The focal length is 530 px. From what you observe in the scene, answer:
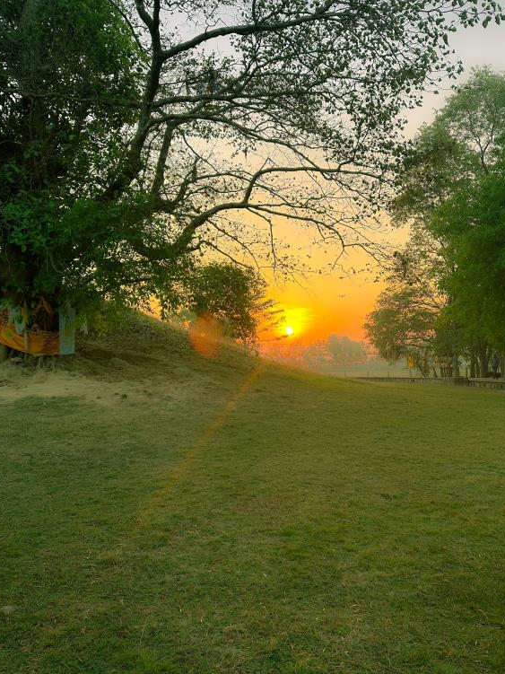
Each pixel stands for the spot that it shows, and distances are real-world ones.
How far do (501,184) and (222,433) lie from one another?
15.6m

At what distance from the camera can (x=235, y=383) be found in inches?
594

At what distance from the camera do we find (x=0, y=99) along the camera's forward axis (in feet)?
39.3

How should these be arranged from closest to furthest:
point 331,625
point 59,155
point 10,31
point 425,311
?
point 331,625 < point 10,31 < point 59,155 < point 425,311

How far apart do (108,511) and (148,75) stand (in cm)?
1000

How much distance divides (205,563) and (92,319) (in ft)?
35.2

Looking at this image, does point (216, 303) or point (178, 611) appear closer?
point (178, 611)

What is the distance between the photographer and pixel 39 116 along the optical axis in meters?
12.7

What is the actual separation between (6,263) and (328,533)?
37.2 ft

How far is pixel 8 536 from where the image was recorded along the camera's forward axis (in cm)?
495

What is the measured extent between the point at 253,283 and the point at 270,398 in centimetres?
844

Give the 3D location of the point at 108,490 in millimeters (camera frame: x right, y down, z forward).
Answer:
(-1739, 1844, 6328)

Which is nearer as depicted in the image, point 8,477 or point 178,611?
point 178,611

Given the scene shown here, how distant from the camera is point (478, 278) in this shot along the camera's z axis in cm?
2051

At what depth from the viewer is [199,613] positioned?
363cm

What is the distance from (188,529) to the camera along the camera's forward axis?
512 cm

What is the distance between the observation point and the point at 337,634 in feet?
11.1

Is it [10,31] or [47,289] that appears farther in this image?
[47,289]

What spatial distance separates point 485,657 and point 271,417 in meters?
8.18

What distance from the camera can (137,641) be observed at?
3.31 meters

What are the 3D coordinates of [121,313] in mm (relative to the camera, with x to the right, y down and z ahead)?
(-3479, -622, 13897)

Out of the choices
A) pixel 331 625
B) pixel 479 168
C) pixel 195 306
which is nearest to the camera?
pixel 331 625

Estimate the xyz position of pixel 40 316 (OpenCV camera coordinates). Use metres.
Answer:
(-5.83, -0.57, 14.38)
